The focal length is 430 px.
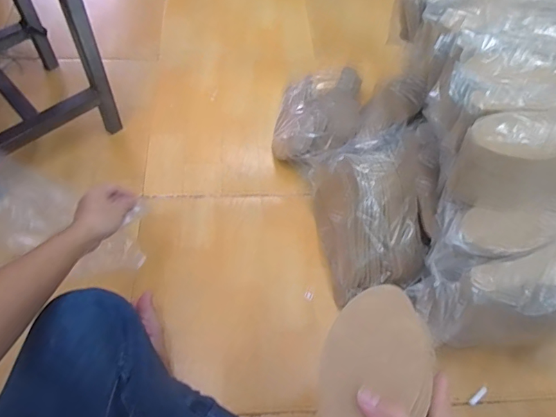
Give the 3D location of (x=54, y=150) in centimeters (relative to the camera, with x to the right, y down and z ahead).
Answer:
(-47.1, -12.2, 88.9)

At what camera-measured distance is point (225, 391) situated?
686mm

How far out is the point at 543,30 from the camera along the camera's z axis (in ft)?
2.032

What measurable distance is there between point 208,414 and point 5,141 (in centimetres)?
57.1

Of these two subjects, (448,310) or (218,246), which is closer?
(448,310)

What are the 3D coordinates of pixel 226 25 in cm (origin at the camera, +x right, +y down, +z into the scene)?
(-14.0, -49.1, 113.7)

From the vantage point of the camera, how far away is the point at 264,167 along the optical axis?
92.7 cm

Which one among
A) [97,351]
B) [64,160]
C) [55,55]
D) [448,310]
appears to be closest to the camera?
[97,351]

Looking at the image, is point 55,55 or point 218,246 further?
point 55,55

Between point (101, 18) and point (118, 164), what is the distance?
49.5 cm

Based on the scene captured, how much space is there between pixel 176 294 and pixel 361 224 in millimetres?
338

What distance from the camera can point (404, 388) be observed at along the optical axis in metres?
0.328

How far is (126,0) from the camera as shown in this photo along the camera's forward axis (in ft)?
3.841

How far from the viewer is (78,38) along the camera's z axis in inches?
28.03

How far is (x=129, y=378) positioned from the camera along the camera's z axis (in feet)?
1.681

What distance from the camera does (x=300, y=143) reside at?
85.0cm

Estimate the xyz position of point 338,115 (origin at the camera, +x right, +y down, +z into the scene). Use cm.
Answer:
(12.8, -19.8, 91.2)

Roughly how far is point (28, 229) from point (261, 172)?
18.29 inches

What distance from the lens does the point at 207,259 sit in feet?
2.618

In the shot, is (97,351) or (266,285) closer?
(97,351)

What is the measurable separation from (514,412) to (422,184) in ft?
1.247

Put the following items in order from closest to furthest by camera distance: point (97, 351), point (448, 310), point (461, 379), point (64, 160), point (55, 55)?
point (97, 351) → point (448, 310) → point (461, 379) → point (64, 160) → point (55, 55)

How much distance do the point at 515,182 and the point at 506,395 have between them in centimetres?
35.3
